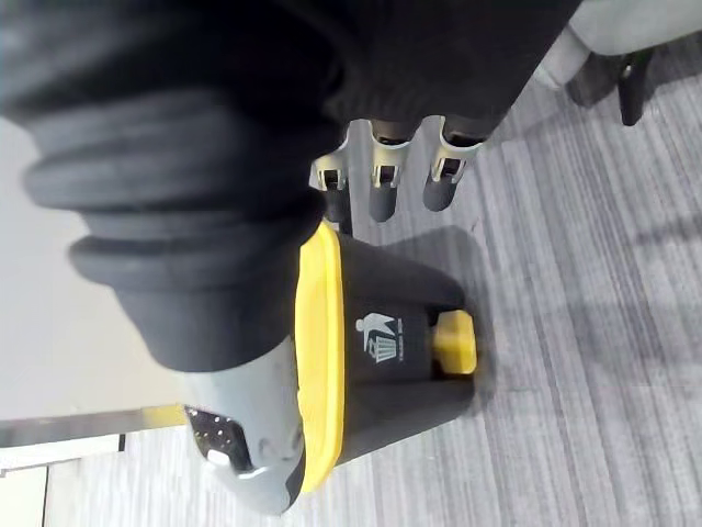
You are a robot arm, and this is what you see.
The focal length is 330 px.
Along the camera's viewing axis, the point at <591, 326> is 54 cm out.
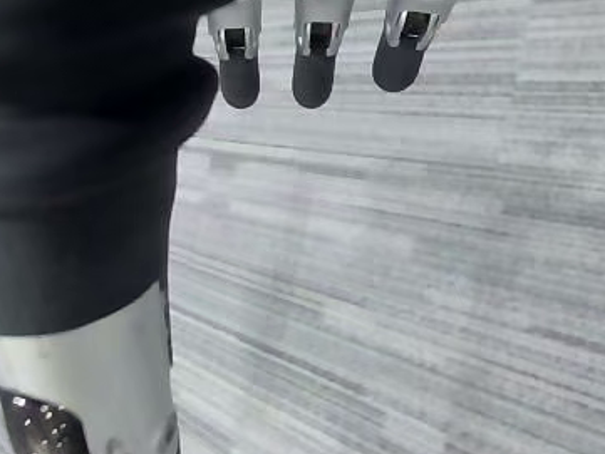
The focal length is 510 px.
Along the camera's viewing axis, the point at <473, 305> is 62 cm out.
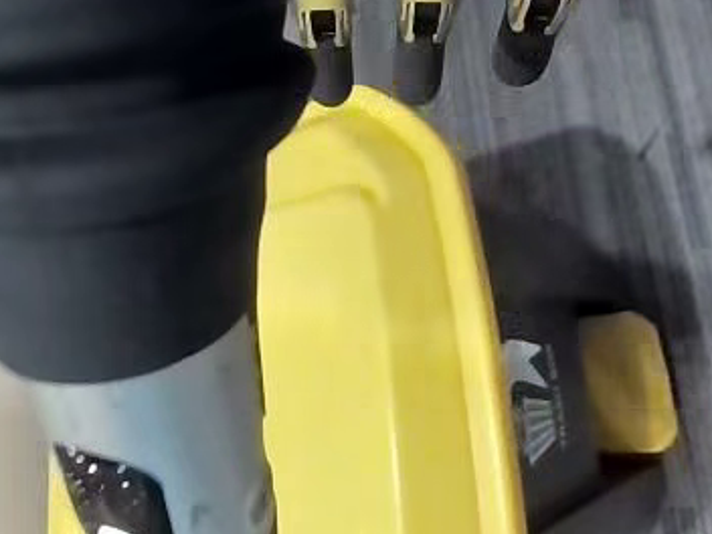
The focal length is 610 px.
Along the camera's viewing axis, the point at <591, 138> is 66 cm out.
